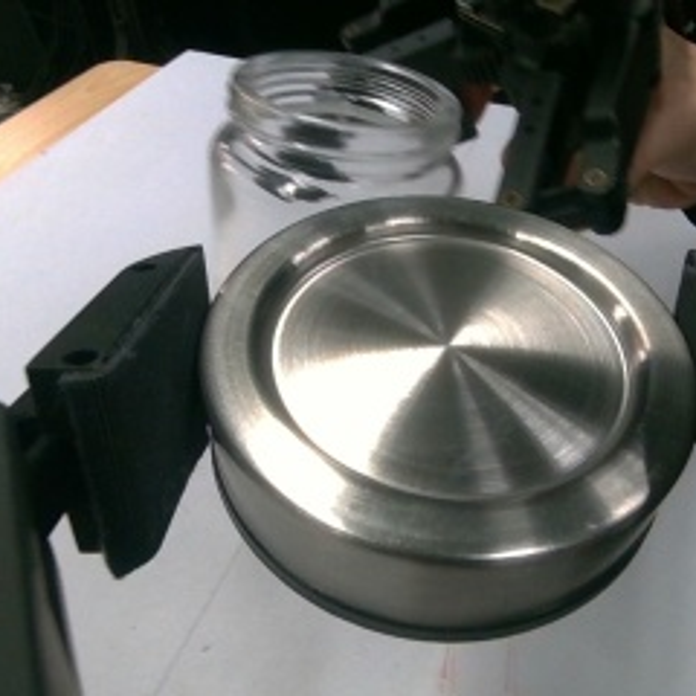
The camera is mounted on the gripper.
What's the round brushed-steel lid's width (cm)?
About 7.0 centimeters, judging by the image.
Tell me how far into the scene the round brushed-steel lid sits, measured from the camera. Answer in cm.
9.2 centimeters from the camera.
